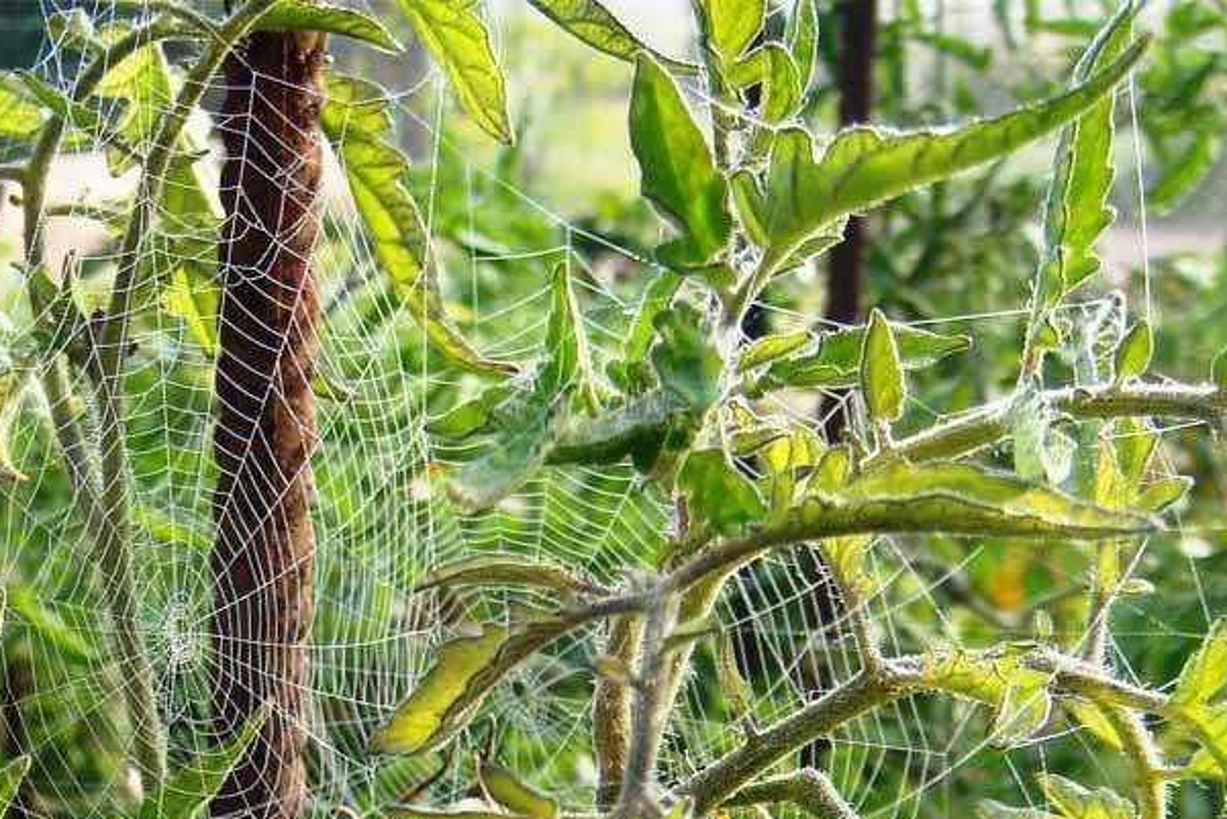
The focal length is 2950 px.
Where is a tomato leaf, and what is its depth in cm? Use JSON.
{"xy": [889, 162], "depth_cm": 64.5}
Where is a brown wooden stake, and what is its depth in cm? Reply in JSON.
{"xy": [262, 483], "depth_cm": 91.1}
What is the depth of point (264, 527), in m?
0.906
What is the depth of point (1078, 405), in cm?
74.5
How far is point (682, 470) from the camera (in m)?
0.660
